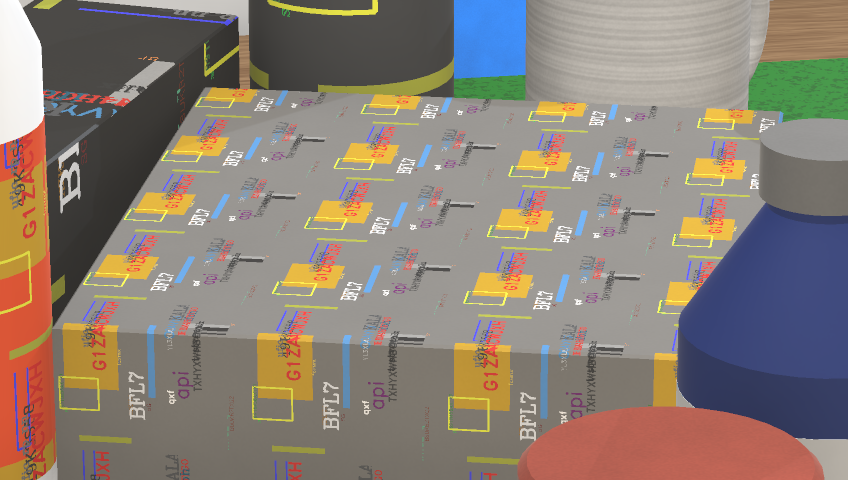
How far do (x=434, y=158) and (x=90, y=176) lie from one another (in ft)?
0.338

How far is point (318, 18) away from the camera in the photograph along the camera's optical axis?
3.817 feet

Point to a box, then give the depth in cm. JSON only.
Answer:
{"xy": [393, 284], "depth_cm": 100.1}

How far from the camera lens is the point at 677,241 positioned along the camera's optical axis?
1.032 meters

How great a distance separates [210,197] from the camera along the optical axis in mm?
1067

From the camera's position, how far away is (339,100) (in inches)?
45.37

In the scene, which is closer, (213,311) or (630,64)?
(213,311)

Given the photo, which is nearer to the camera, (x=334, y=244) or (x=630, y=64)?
(x=334, y=244)

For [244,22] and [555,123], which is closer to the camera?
[555,123]

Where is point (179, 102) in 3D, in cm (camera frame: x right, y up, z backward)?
(-7.7, 4.3, -115.0)

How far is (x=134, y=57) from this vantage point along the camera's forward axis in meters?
1.149

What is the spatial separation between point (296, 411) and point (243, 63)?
2575 millimetres

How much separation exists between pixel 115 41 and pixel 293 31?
0.057 m

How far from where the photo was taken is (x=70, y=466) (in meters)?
0.986

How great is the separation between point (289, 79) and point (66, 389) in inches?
8.80

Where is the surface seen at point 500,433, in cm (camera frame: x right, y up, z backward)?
(2.0, -5.1, -96.5)

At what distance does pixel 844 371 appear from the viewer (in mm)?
813

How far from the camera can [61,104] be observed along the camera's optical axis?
3.626ft
